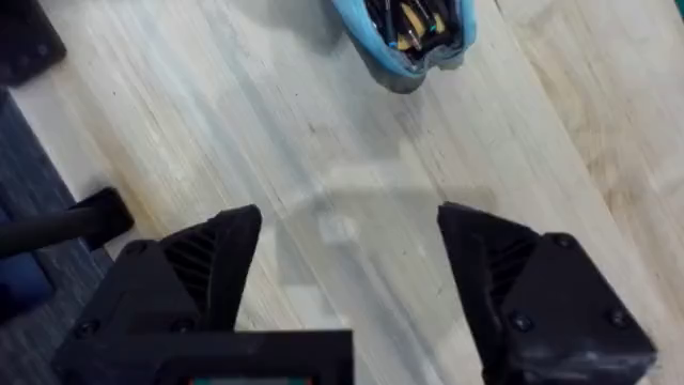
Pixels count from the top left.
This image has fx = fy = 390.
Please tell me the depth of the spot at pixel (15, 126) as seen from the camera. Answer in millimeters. 1234 mm
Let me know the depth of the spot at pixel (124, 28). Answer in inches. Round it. 15 in
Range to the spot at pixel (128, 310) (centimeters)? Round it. 12 cm
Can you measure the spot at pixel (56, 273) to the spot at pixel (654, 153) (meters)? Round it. 1.54 m
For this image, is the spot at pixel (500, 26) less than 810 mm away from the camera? Yes
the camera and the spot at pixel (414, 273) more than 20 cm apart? Yes
